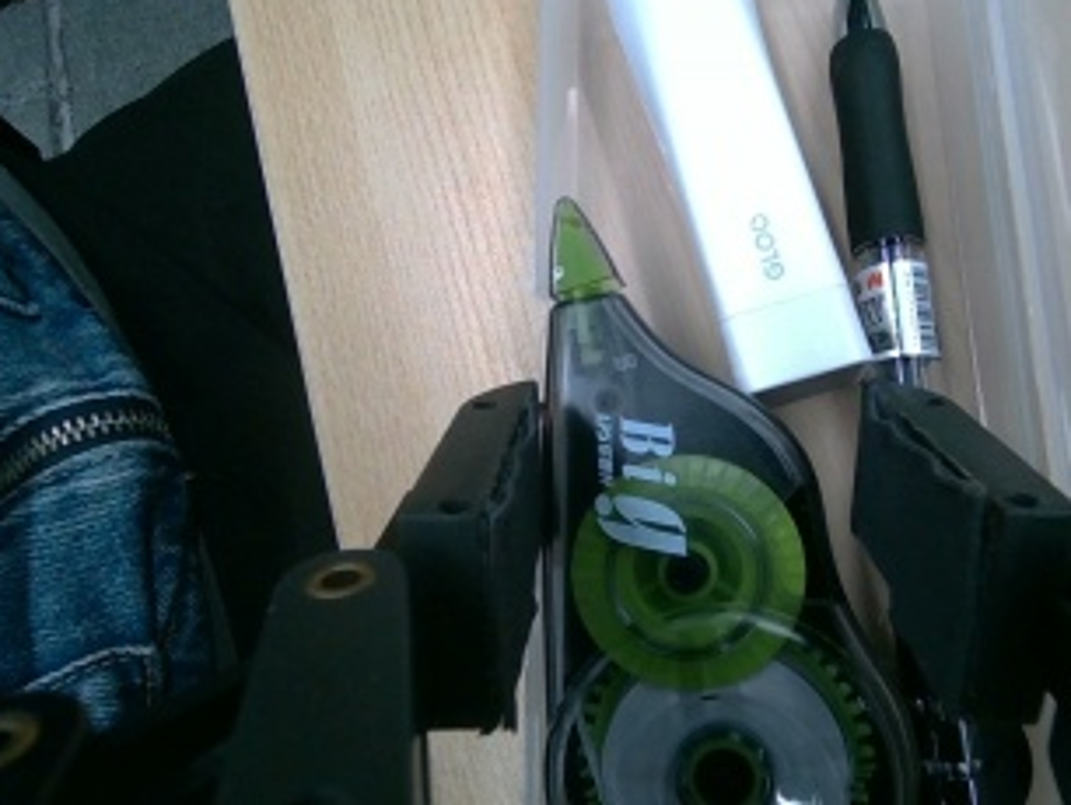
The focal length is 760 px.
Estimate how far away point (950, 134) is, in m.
0.134
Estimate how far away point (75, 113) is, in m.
0.982
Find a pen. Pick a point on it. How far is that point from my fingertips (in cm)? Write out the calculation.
Where the fingertips would meet: pixel (696, 429), depth ≈ 11.2 cm
Pen: pixel (880, 197), depth ≈ 12.2 cm
Forward = object depth − fingertip depth = 12.2 − 11.2 = 1.0 cm
Right of the fingertips ≈ 3.1 cm
Down from the fingertips ≈ -3.7 cm
Total distance = √(forward² + right² + down²) = √(1.0² + 3.1² + (-3.7)²) = 4.9 cm
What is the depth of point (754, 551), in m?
0.087
